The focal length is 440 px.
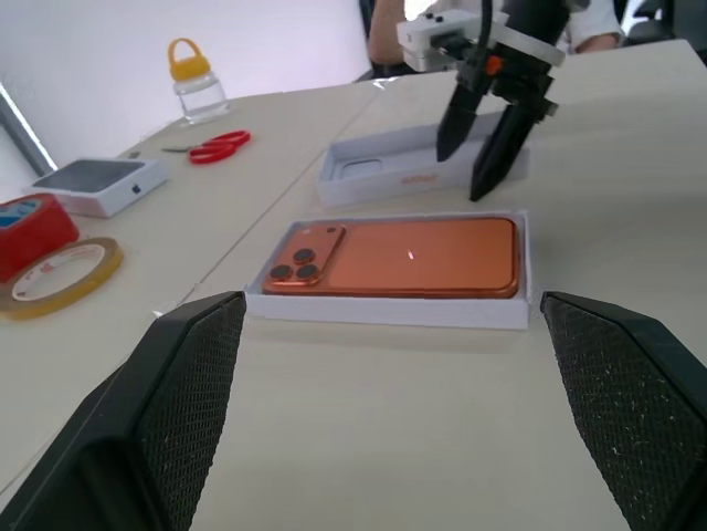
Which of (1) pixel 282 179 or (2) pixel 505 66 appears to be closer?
(2) pixel 505 66

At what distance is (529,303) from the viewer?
0.22 metres

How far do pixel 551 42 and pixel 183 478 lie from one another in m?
0.32

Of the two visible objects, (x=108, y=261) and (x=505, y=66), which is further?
(x=108, y=261)

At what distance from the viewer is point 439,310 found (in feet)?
0.78

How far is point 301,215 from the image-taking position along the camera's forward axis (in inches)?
15.45

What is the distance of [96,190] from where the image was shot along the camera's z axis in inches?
19.46

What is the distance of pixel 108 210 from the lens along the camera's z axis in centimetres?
48.9

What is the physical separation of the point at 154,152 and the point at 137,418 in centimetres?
70.2

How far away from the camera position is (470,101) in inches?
12.53

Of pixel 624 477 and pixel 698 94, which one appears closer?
pixel 624 477

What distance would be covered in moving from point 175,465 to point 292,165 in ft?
1.49

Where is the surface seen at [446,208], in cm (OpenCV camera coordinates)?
(7.4, -4.7, 34.2)

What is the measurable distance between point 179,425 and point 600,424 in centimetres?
7.4

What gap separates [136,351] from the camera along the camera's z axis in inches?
2.69

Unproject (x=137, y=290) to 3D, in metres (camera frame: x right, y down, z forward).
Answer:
(-0.175, 0.018, 0.353)

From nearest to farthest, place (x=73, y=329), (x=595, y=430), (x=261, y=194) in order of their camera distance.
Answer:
(x=595, y=430) → (x=73, y=329) → (x=261, y=194)

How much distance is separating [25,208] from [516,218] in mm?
489

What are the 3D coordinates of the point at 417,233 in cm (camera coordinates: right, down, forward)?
(4.3, -2.3, 28.9)

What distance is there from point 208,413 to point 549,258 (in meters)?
0.24

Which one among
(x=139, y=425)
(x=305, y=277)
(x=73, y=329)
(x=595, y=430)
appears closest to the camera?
(x=139, y=425)

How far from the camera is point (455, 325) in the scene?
241mm

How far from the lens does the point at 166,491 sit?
0.206ft
